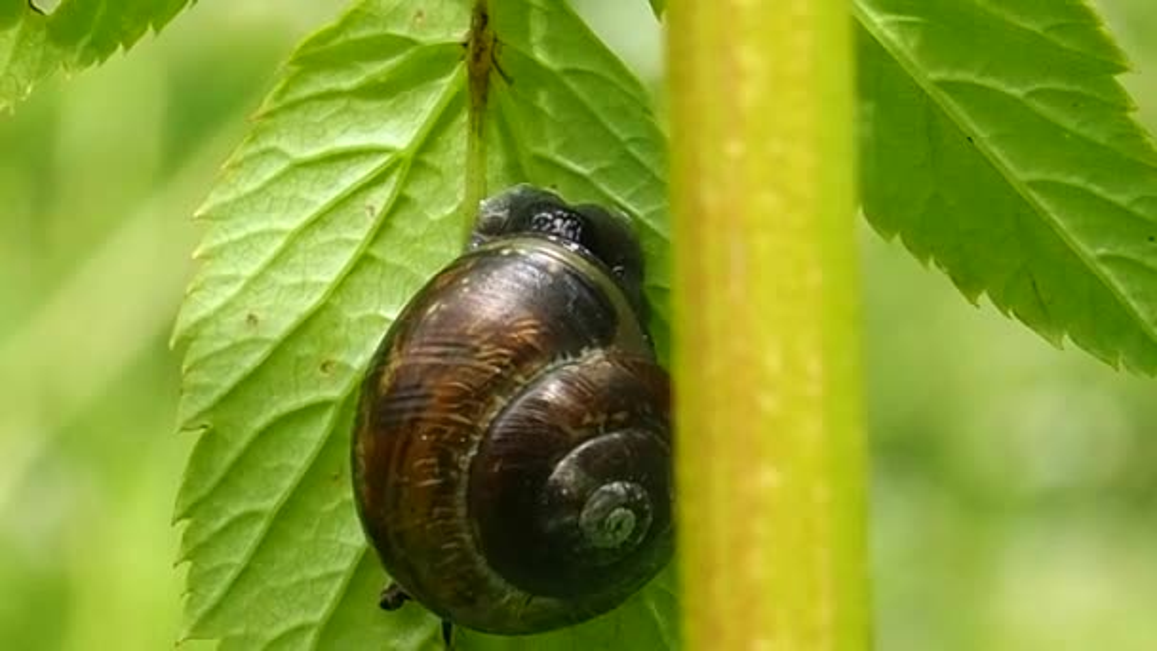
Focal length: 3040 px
[request] How long would the snail shell seen at 520,427 be if I held it up to a ruler? Report lengths in meters.
[reply] 0.023 m.
[request] How wide must the gripper open to fit around the snail shell seen at 520,427? Report lengths in meters.
[reply] 0.016 m.
